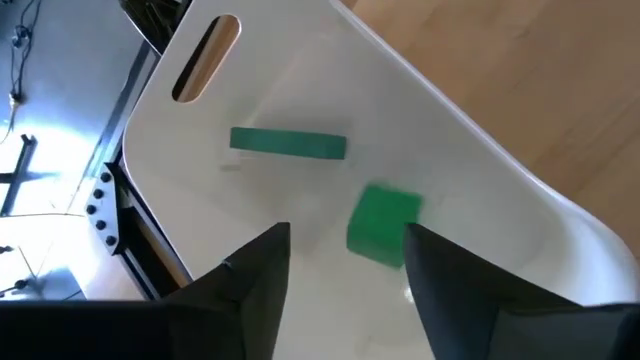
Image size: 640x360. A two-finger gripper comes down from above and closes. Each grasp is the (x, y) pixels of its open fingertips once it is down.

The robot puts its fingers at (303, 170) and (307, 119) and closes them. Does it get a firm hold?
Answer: Yes

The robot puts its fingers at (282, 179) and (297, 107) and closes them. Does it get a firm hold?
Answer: Yes

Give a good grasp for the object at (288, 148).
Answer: [[289, 172], [294, 115]]

